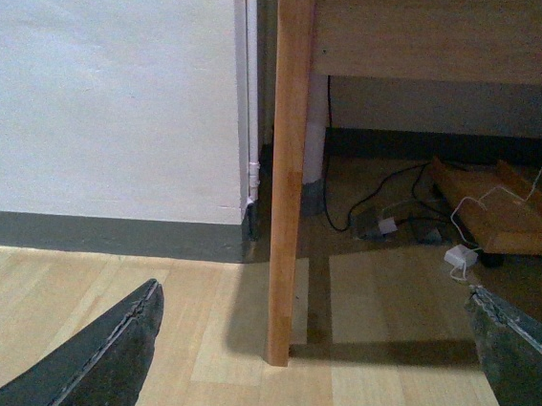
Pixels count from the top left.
Point to a wall, then give the depth in inches. Answer in JSON.
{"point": [109, 96], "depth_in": 28.5}

